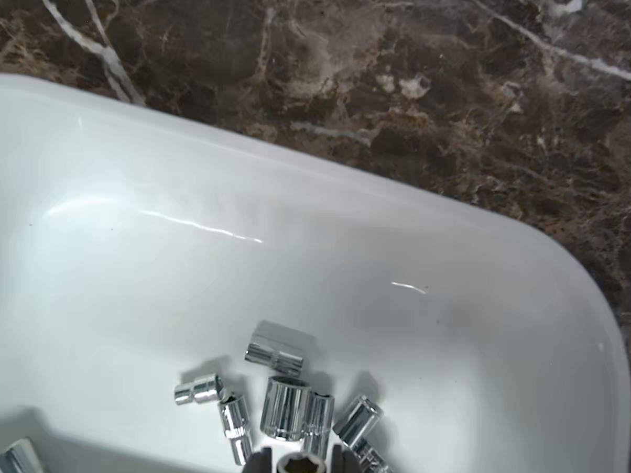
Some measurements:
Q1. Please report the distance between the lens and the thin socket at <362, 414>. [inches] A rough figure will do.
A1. 6

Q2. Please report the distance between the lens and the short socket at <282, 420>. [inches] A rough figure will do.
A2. 6

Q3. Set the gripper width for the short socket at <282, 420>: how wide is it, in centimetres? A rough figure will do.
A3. 2

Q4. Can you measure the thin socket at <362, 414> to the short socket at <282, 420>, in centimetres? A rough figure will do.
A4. 4

